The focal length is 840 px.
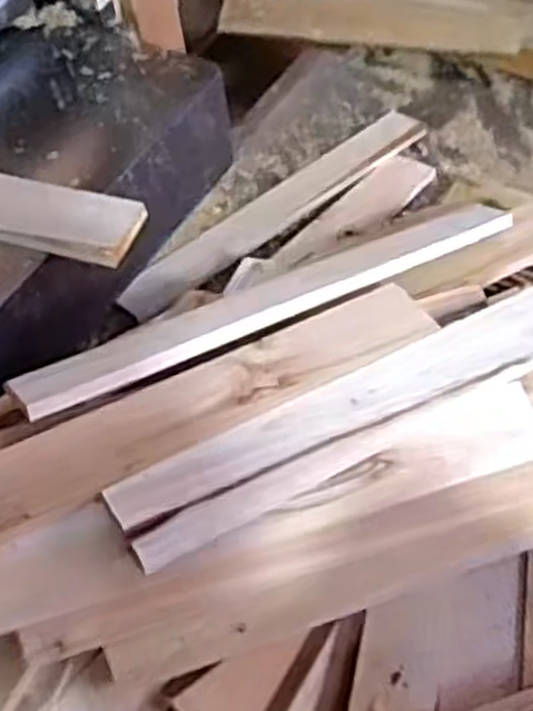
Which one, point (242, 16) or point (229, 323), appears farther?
point (242, 16)

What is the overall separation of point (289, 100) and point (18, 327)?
666 mm

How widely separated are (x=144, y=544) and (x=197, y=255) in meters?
0.562

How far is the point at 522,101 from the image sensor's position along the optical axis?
4.019 ft

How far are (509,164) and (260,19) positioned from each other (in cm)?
51.3

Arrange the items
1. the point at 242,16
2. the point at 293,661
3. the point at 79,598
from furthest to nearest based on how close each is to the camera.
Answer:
the point at 242,16, the point at 293,661, the point at 79,598

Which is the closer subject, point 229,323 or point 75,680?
point 75,680

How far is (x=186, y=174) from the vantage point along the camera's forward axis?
0.907 metres

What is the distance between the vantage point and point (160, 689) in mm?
626

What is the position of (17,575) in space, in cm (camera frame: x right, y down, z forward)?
(-16.8, 14.9, 55.6)

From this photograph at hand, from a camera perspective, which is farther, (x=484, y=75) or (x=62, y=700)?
(x=484, y=75)

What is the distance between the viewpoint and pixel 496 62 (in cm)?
127.4

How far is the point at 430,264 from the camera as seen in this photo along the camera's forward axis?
2.682 feet

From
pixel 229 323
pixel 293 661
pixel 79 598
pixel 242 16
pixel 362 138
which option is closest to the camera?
pixel 79 598

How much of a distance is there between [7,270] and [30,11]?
39.1cm

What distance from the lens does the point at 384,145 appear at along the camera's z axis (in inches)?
46.88

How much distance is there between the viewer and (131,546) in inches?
22.19

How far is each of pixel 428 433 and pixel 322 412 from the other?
0.089 m

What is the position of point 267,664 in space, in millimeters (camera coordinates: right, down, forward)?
(1, 248, 653)

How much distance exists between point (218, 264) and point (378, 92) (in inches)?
16.06

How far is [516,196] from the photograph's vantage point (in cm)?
105.5

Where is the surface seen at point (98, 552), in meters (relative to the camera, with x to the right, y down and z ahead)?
(-0.114, 0.135, 0.563)

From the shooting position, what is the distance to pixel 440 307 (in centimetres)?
75.1
